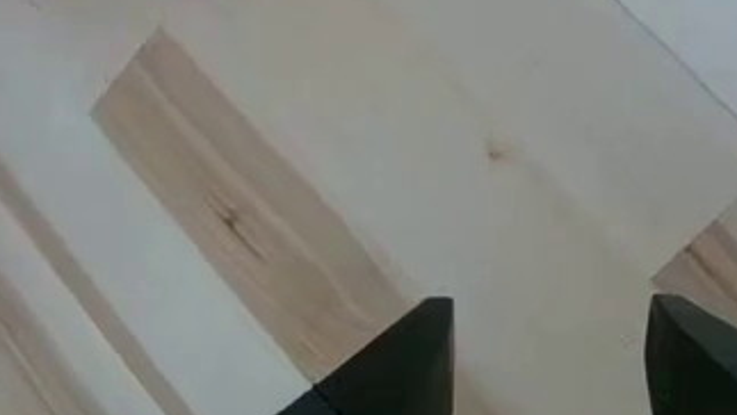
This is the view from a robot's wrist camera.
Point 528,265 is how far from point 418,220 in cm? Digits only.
3.2
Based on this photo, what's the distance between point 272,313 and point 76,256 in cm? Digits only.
7.0
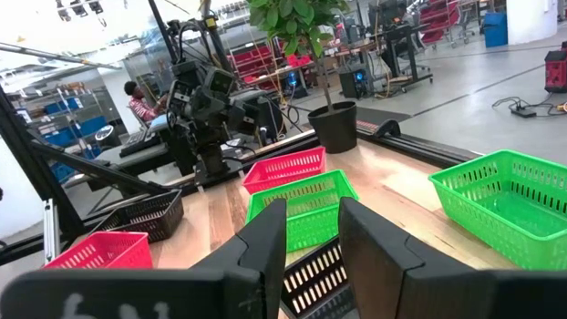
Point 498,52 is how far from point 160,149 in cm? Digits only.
499.3
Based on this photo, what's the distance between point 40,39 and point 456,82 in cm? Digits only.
461.9
